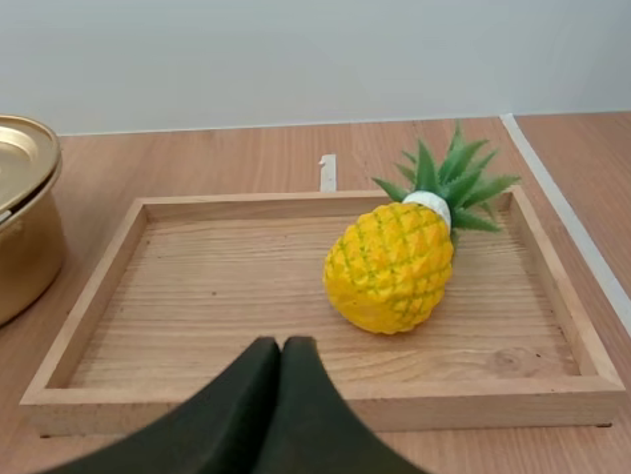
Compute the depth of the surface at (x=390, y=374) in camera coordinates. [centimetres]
Around 24.8 centimetres
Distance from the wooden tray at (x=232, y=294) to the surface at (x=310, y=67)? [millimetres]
Around 236 millimetres
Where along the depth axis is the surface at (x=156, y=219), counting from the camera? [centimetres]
Around 35.7 centimetres
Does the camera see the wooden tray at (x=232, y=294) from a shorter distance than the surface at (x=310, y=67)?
Yes
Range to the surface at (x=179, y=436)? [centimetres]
Around 7.0 centimetres
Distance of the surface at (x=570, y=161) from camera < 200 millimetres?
No
